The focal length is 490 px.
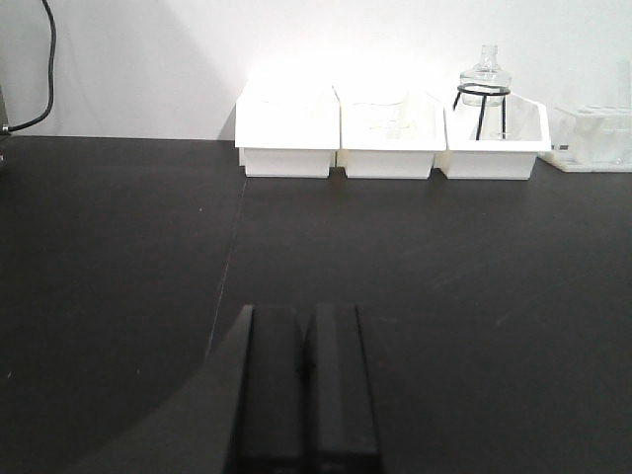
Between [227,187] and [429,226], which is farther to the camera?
[227,187]

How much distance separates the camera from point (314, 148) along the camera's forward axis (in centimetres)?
70.8

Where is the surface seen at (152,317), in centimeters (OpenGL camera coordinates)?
(-12.9, -8.7, -41.6)

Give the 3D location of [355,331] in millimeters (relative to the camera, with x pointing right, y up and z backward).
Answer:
(10, -24, -101)

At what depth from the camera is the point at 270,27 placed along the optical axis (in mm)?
844

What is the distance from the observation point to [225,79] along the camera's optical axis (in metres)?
0.881

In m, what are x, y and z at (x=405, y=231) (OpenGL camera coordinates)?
(0.119, -0.019, -0.584)

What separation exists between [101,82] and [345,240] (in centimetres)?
57.9

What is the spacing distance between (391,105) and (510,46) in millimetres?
300

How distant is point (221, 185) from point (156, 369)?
38.1 cm

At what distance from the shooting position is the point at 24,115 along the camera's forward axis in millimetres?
888

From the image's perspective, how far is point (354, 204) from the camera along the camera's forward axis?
2.144ft

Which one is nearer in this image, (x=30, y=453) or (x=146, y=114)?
(x=30, y=453)

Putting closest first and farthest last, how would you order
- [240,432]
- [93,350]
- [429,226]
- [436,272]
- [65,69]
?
[240,432], [93,350], [436,272], [429,226], [65,69]

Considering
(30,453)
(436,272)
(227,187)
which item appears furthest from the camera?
(227,187)

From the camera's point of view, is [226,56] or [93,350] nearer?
[93,350]

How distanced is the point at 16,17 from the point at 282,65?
448mm

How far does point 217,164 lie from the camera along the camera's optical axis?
789 mm

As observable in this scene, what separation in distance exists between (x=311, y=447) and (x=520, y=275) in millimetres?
478

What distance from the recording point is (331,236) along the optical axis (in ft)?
1.863

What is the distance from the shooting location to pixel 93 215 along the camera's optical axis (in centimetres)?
59.9

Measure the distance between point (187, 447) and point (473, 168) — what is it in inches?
29.10

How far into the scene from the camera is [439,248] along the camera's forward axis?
54.8 cm
